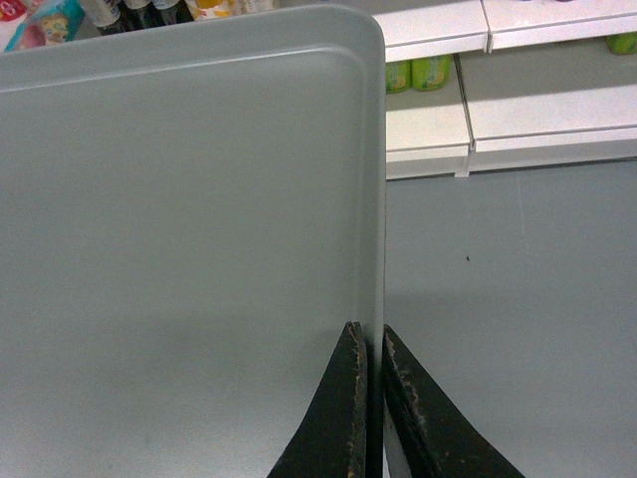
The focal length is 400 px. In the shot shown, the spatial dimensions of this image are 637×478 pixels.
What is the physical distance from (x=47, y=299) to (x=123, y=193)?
0.04 meters

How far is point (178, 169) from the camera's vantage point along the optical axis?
0.496ft

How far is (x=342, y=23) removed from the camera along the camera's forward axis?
15.4cm

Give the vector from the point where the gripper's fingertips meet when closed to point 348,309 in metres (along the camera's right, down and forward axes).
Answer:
(-0.003, -0.006, 0.009)

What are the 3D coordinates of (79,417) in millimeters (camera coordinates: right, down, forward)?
(-68, 48, 111)

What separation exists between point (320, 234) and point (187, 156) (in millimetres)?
67

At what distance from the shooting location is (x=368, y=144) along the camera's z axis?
0.13 meters

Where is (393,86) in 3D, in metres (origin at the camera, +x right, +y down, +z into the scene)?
(0.183, -0.431, 1.075)

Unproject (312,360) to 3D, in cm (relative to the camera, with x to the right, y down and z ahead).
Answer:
(-0.4, 3.0, 10.5)

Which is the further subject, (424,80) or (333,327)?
(424,80)

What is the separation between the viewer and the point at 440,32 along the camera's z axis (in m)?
0.82

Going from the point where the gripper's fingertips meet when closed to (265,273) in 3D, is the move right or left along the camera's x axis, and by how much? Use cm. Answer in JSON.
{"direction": "left", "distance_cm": 2.7}

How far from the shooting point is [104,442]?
0.11 m

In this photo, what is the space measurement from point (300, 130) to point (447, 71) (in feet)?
3.38

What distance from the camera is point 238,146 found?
0.15 m

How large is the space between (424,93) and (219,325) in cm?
111.2

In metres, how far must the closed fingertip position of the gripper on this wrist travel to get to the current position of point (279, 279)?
0.03

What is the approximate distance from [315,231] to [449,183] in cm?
99.4

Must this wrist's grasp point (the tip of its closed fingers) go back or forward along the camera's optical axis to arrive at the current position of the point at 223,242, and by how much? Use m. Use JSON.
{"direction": "forward", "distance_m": 0.030}

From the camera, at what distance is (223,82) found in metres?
0.17

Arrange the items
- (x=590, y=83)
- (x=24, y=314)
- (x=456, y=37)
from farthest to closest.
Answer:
1. (x=590, y=83)
2. (x=456, y=37)
3. (x=24, y=314)

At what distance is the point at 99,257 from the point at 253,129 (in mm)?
72

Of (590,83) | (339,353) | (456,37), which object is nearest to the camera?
(339,353)

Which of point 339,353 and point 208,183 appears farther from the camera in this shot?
point 208,183

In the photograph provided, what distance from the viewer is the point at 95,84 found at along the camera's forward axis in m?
0.19

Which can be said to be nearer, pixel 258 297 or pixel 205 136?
pixel 258 297

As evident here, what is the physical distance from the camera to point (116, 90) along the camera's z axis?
183mm
